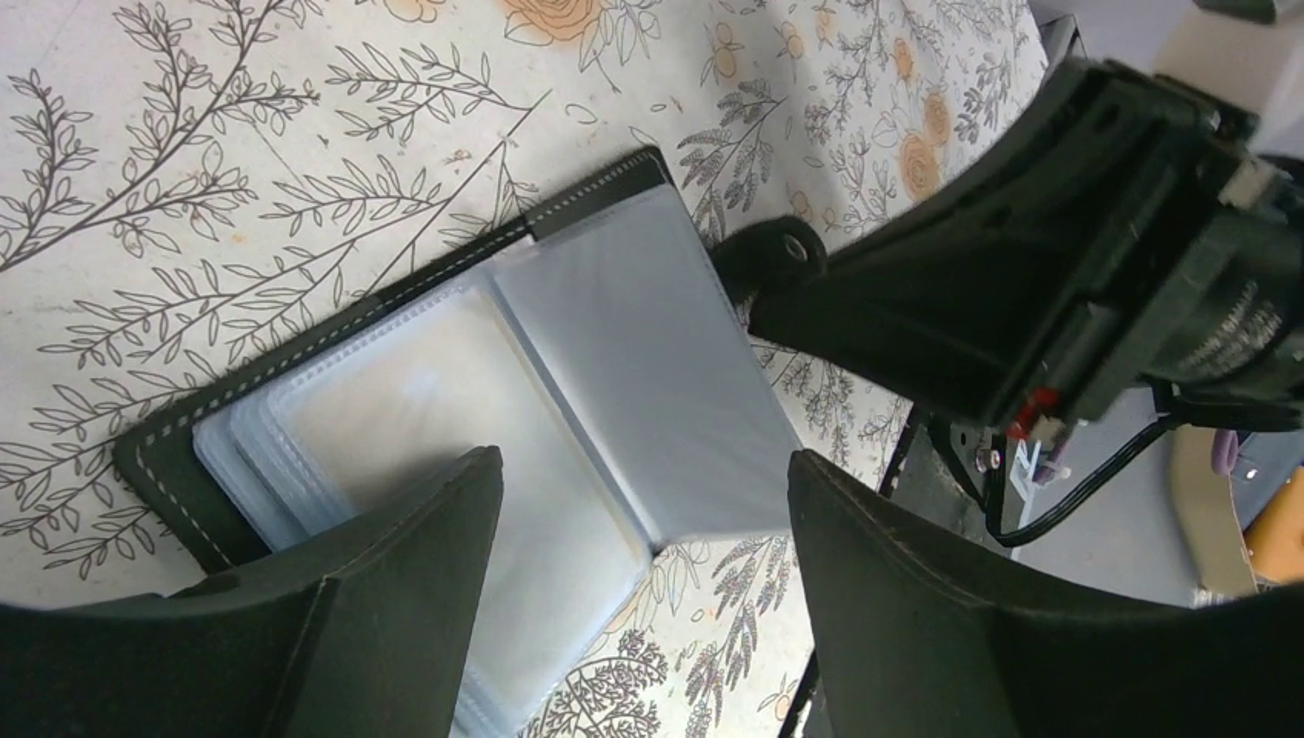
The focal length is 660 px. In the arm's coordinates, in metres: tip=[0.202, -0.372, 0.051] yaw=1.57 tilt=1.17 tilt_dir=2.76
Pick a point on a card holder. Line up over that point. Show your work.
Card holder: pixel (156, 460)
Spot straight below the gripper: (560, 461)
Offset right in the picture ≈ -0.086 m
Offset up in the picture ≈ -0.002 m
Picture right, in the arm's axes = (cos(yaw), sin(yaw)) = (cos(1.57), sin(1.57)) = (0.001, 1.000)
Picture up, in the arm's axes = (-sin(yaw), cos(yaw)) = (-1.000, 0.001)
Move = offset right × picture right + offset up × picture up = -0.086 × (0.001, 1.000) + (-0.002) × (-1.000, 0.001) = (0.002, -0.086) m
Goal = tip + move = (0.202, -0.372) + (0.002, -0.086) = (0.204, -0.458) m
Length of the move = √(0.002² + (-0.086)²) = 0.086 m
Lined up already (within 0.02 m)? 0.086 ≥ 0.02, so no
